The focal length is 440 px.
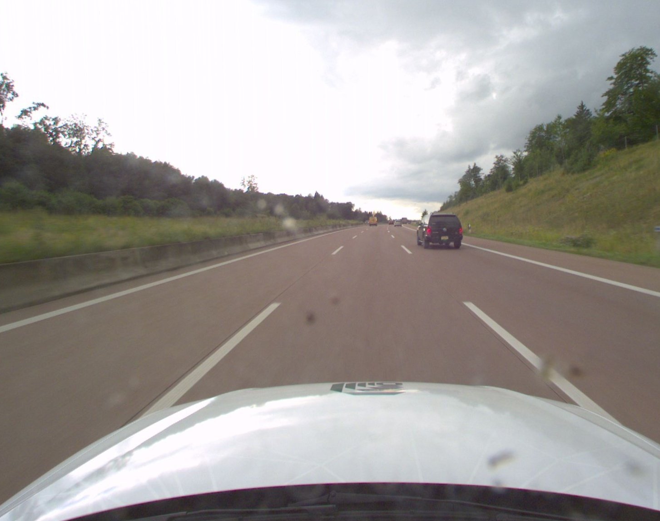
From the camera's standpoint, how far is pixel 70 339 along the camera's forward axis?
6.11 meters

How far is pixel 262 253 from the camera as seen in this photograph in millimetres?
20886

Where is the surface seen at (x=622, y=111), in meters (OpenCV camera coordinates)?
(41.83, -20.86, 58.07)

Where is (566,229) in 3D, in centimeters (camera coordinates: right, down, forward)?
(1631, -209, 2905)

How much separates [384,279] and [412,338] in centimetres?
562

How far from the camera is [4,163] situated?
167 feet

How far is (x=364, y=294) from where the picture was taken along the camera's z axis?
9034mm

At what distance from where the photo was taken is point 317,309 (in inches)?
300

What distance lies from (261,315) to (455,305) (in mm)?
3296

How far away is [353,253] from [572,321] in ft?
45.6

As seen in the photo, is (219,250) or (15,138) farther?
(15,138)

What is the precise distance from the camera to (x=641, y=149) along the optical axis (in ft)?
131

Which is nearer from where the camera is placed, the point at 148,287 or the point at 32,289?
the point at 32,289

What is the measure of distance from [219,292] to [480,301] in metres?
5.41

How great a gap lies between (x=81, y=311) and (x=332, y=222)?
63.9 m

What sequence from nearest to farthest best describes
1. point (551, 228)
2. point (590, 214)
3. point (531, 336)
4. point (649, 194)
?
1. point (531, 336)
2. point (649, 194)
3. point (590, 214)
4. point (551, 228)

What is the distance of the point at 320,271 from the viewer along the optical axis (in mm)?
13202

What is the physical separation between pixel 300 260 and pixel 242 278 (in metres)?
5.30

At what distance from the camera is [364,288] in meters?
9.76

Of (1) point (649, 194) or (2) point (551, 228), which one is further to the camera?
(2) point (551, 228)

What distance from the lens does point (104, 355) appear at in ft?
17.7

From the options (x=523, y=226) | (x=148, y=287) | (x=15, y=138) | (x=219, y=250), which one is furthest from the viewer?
(x=15, y=138)

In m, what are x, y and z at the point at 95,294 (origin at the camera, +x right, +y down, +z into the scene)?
(-4.92, 0.67, 9.84)
